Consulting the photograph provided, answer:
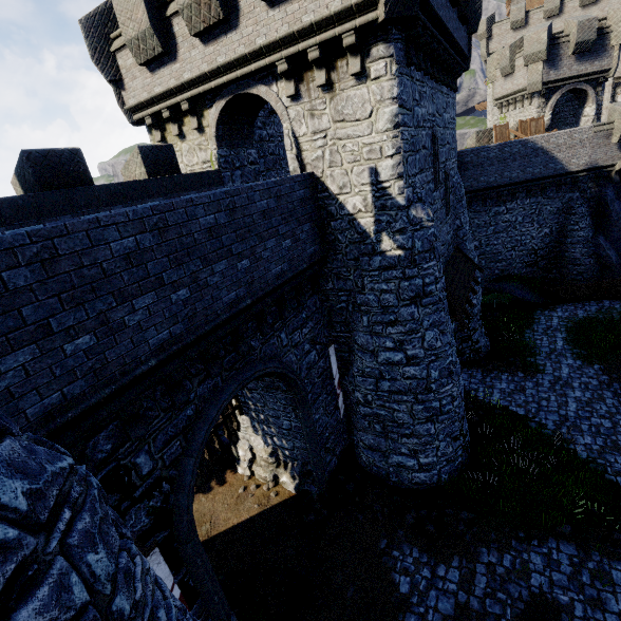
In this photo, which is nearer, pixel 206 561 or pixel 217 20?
pixel 206 561

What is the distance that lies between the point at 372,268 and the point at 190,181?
6.47 metres

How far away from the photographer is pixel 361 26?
7930 mm

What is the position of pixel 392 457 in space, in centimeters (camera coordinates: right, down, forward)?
(299, 537, 1244)

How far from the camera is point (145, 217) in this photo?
5.68 metres

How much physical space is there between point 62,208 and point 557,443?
1744 centimetres

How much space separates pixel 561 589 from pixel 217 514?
10.9 m

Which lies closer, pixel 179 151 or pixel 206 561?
pixel 206 561

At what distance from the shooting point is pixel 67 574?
2395 mm

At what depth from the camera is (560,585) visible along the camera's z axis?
29.3 feet

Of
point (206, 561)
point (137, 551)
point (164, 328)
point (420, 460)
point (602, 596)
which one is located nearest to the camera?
point (137, 551)

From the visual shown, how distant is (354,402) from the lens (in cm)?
1294

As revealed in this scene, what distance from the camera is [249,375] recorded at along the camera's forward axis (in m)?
8.55

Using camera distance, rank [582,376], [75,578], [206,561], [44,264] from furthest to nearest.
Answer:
[582,376], [206,561], [44,264], [75,578]

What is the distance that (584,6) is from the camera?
34.2 meters

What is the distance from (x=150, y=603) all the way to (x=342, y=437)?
38.3 feet

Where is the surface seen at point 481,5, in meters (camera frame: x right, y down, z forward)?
(7.26, -12.98, 14.26)

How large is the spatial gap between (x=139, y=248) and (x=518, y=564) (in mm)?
12415

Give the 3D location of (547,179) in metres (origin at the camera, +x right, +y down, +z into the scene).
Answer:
(15.70, -8.71, 22.39)

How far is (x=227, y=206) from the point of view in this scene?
730 cm

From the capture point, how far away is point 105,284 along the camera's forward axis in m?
5.16

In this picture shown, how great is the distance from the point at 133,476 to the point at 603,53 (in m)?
35.6

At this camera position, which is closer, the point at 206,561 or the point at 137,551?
the point at 137,551
